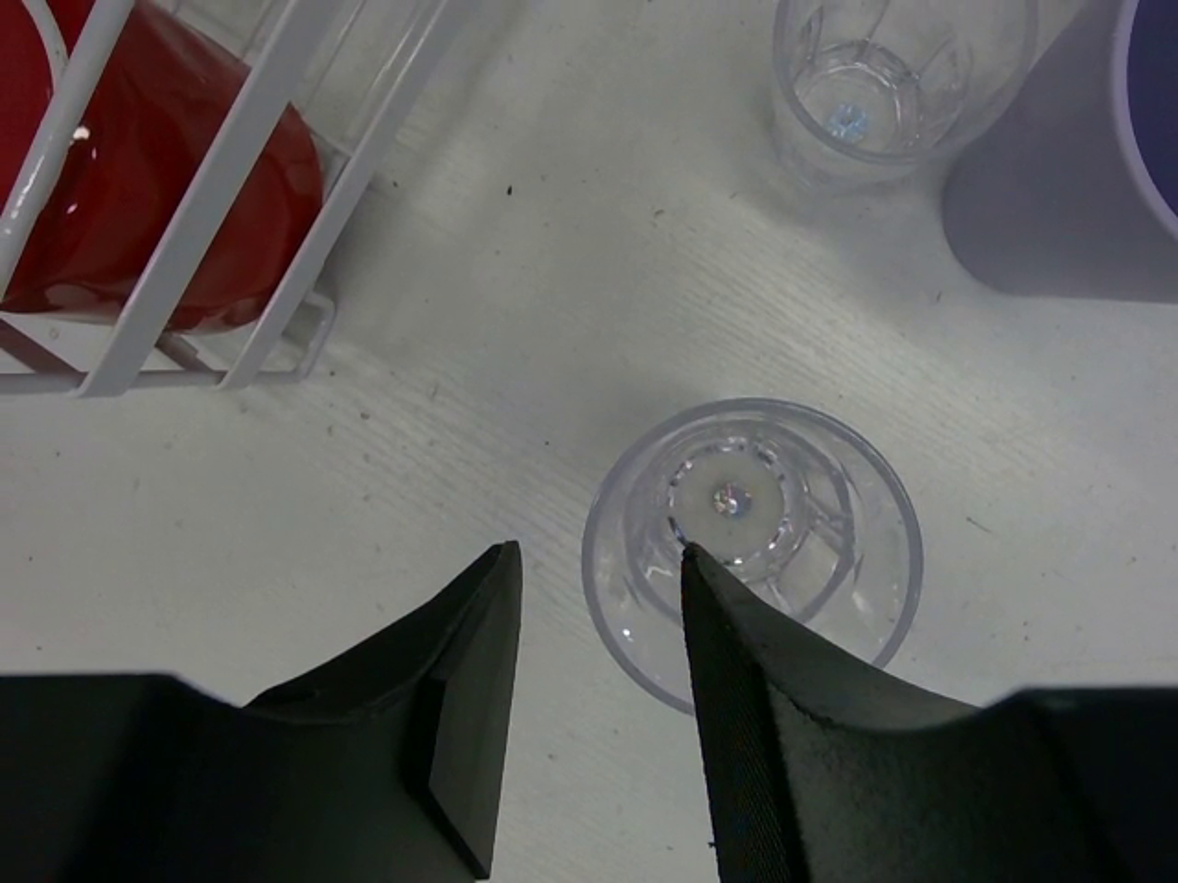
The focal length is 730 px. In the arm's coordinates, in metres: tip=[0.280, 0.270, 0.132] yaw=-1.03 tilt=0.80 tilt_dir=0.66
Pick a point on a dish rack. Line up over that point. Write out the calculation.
Dish rack: at (308, 50)
Spot straight below the gripper: (639, 474)
Gap right in the picture ~ -0.070 m
Gap up in the picture ~ 0.110 m
Picture right, in the arm's axes = (cos(yaw), sin(yaw)) = (cos(-1.03), sin(-1.03)) = (0.515, -0.857)
Picture up, in the arm's axes = (-sin(yaw), cos(yaw)) = (0.857, 0.515)
Move = gap right * picture right + gap up * picture up = -0.070 * (0.515, -0.857) + 0.110 * (0.857, 0.515) = (0.058, 0.117) m
Target = tip + move = (0.280, 0.270) + (0.058, 0.117) = (0.338, 0.387) m
Length of the move = sqrt(0.058**2 + 0.117**2) = 0.131 m
Lined up before moving (within 0.02 m)? 0.131 >= 0.02, so no
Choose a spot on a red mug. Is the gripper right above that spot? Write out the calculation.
Red mug: at (170, 83)
Spot straight below the gripper: (639, 474)
Gap right in the picture ~ -0.099 m
Gap up in the picture ~ 0.100 m
Picture right, in the arm's axes = (cos(yaw), sin(yaw)) = (cos(-1.03), sin(-1.03)) = (0.515, -0.857)
Picture up, in the arm's axes = (-sin(yaw), cos(yaw)) = (0.857, 0.515)
Move = gap right * picture right + gap up * picture up = -0.099 * (0.515, -0.857) + 0.100 * (0.857, 0.515) = (0.035, 0.136) m
Target = tip + move = (0.280, 0.270) + (0.035, 0.136) = (0.315, 0.406) m
Length of the move = sqrt(0.035**2 + 0.136**2) = 0.140 m
Lined up (within 0.02 m)? 0.140 >= 0.02, so no
